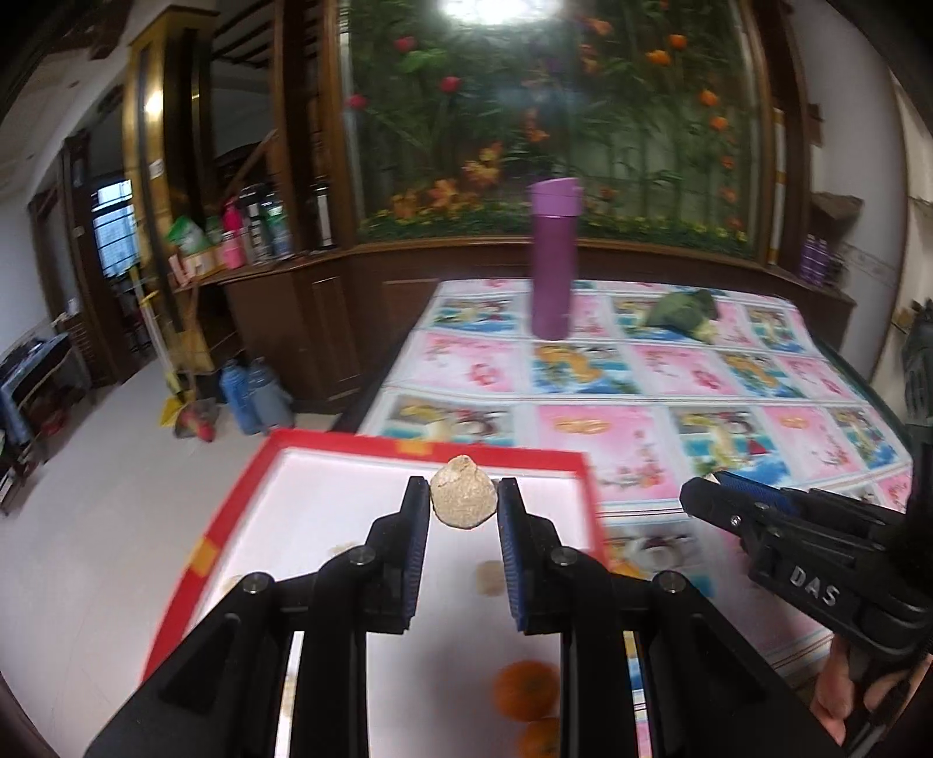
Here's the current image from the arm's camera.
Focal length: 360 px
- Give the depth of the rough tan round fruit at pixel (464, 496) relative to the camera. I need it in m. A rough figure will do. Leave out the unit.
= 0.11
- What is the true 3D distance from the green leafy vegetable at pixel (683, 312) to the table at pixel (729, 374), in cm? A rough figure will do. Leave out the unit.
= 13
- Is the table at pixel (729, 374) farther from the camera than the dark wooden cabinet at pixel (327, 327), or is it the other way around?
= dark wooden cabinet
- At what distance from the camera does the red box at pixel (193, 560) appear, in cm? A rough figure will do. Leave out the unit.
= 17
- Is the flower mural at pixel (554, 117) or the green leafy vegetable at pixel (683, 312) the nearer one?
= green leafy vegetable
